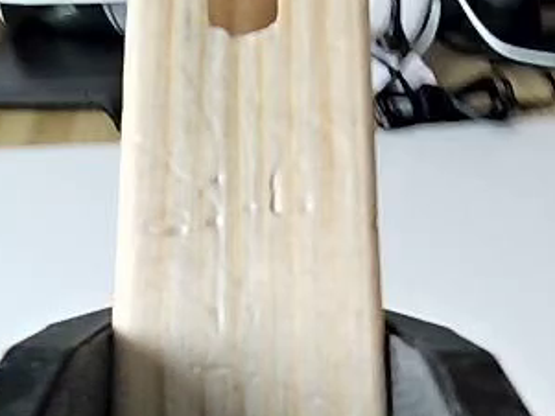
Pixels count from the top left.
Measured from the camera, point [135, 319] is 0.084 meters away.
Measured from the camera, point [284, 273] is 0.087 meters away.
Measured from the camera, point [517, 138] is 0.465 meters away.
Measured from the camera, point [220, 8] is 0.109 meters away.
Measured from the camera, point [384, 2] is 0.544 meters away.
Measured from the camera, point [163, 80] is 0.101 meters away.
The scene depth at point [131, 48] is 0.104 meters.
Straight-line distance, point [384, 2] to point [517, 138]: 0.176 meters.
